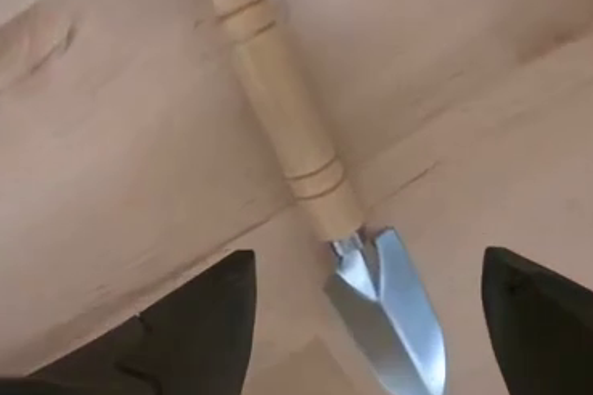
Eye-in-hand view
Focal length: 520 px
For an arm entering from the left edge of the camera's view, which of the trowel or the pale turned wooden tool handle is first in line?
the pale turned wooden tool handle

Using only one horizontal arrow key, which one, right or left, walks a crosshair from the pale turned wooden tool handle onto the trowel?
right

Would the pale turned wooden tool handle have a bigger row number than the trowel in an image array where row 0 is the top?
no

